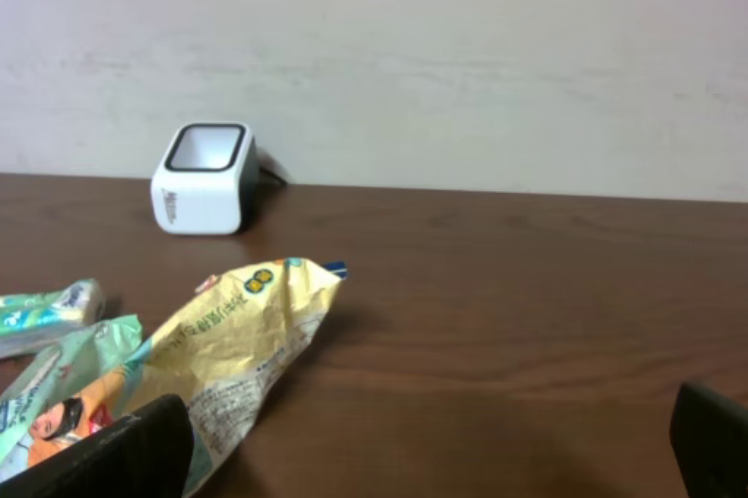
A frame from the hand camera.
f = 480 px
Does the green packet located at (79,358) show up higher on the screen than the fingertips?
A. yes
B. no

A

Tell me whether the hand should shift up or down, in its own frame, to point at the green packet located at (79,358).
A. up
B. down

B

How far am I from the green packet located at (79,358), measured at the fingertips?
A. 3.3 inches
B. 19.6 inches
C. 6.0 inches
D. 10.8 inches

D

